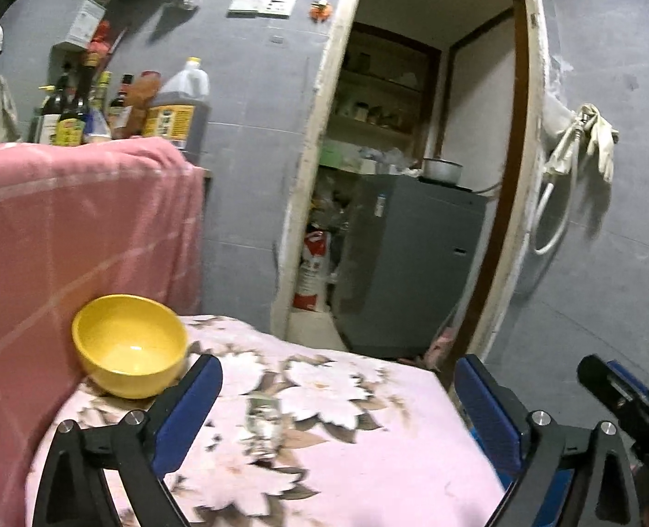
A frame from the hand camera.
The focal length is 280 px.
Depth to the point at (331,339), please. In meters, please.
approximately 1.445 m
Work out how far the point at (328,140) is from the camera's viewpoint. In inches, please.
approximately 75.2 in
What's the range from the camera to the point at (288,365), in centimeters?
approximately 33.1 cm
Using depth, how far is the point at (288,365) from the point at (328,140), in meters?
approximately 1.877 m
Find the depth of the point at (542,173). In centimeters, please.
approximately 70.5 cm
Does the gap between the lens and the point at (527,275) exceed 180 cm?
no
